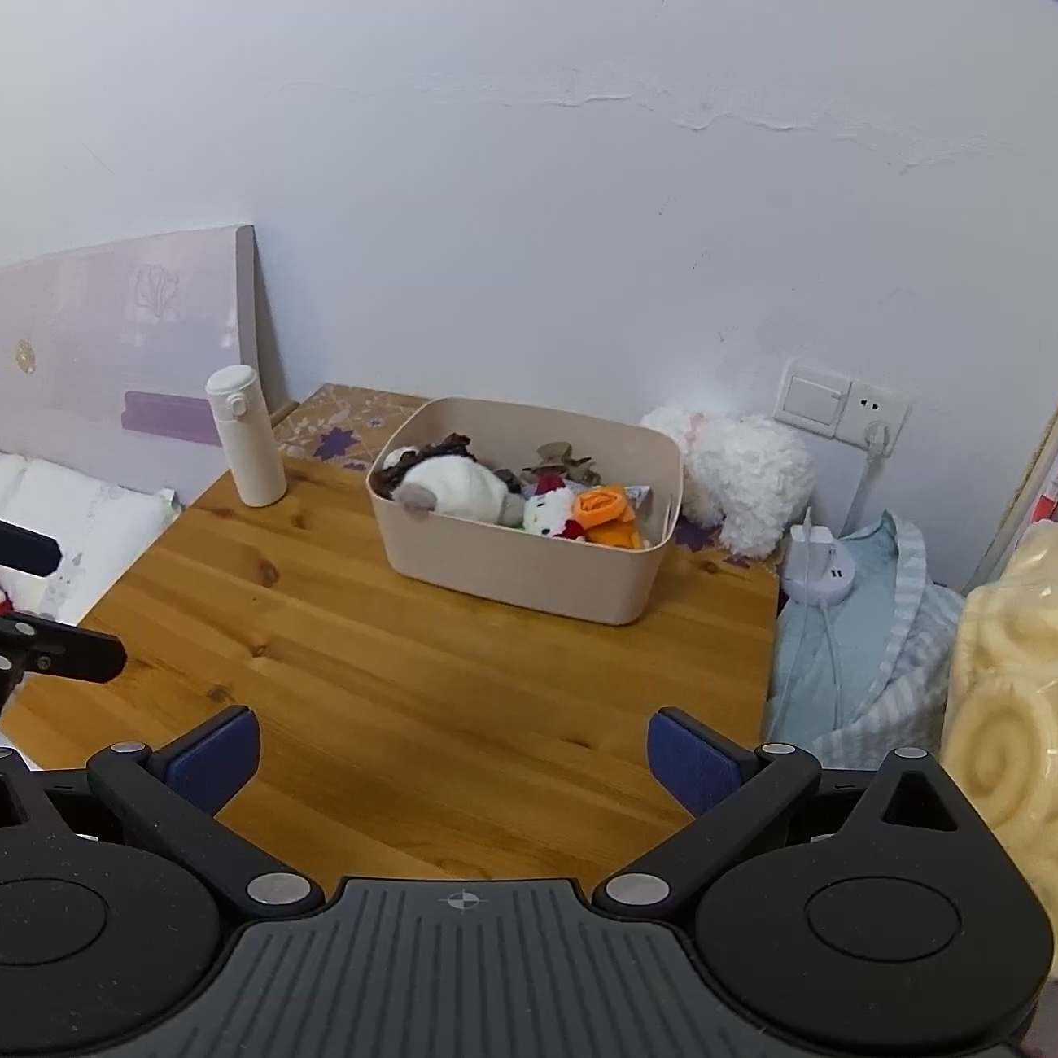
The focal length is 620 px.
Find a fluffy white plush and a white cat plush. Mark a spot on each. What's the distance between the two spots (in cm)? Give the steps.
Fluffy white plush: at (749, 472), depth ≈ 59.8 cm
White cat plush: at (455, 487), depth ≈ 54.7 cm
Difference in the image plane ≈ 31.5 cm
Depth difference = 59.8 − 54.7 = 5.1 cm
Total distance = √(difference in the image plane² + depth difference²) = √(31.5² + 5.1²) = 31.9 cm
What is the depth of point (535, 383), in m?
0.833
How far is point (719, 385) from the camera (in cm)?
71.1
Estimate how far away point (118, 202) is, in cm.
86.6
